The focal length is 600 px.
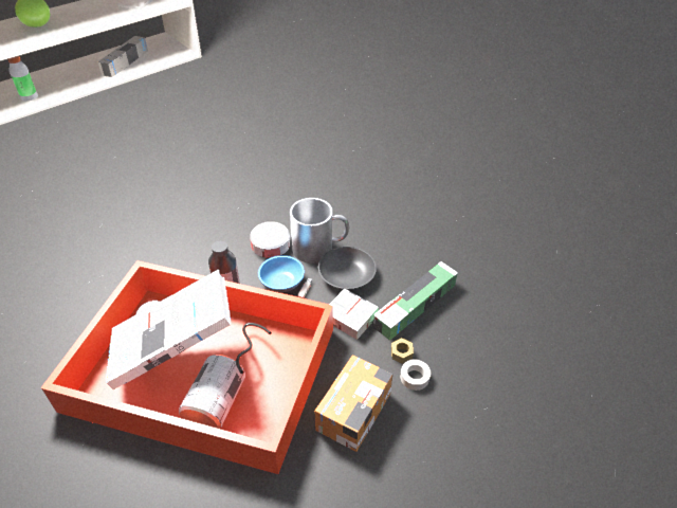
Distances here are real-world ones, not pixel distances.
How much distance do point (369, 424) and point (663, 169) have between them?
1093 mm

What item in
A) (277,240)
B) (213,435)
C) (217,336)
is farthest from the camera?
(277,240)

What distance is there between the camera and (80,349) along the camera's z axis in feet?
3.432

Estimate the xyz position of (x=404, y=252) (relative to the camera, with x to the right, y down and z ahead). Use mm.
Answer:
(146, -3, 1314)

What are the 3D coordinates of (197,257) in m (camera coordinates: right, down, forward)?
(-0.303, 0.008, 1.299)

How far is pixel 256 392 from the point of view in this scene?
106.0 centimetres

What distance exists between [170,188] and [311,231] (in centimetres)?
44.0

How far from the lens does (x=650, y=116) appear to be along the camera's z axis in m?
1.722

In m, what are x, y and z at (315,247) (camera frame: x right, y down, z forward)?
(-0.047, -0.014, 1.256)

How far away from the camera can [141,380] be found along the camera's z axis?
1077mm

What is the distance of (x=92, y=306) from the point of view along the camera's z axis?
1201 millimetres

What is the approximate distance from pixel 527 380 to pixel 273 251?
575 millimetres

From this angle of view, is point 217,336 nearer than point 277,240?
Yes

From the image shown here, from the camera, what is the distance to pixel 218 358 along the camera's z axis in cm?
102.2

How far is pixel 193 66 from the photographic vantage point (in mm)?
1896

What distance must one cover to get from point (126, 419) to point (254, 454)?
22.0cm

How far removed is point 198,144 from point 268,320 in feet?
2.094

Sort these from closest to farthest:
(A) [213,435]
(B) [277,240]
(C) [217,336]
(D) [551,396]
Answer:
(A) [213,435] < (D) [551,396] < (C) [217,336] < (B) [277,240]

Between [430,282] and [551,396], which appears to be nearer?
[551,396]

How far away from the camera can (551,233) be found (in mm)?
1362

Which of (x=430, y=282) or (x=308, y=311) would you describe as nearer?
(x=308, y=311)

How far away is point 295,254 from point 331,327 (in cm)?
22.3

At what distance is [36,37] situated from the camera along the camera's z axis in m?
1.641
